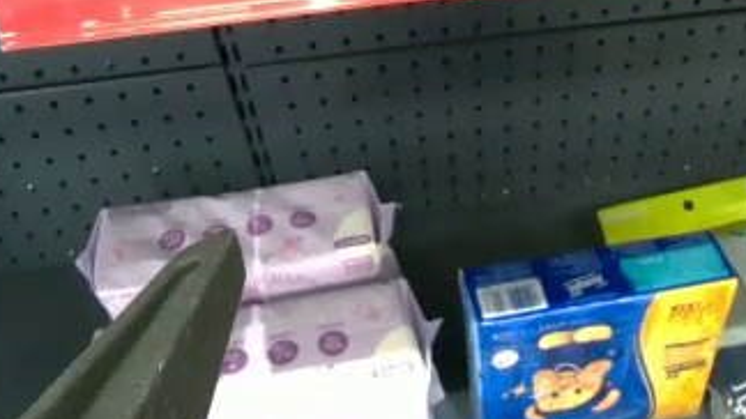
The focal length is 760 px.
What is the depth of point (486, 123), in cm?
66.6
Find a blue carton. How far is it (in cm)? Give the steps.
Position in the image: (597, 344)
Edges: (471, 362), (728, 321)
Size in pixels = sqrt((728 - 471)^2 + (362 - 321)^2) = 260 px
Real size ≈ 16.5 cm
Distance = focal length * real size / size in pixels = 760 * 16.5 / 260 = 48.2 cm
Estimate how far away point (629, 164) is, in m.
0.72
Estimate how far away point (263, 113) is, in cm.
62.3
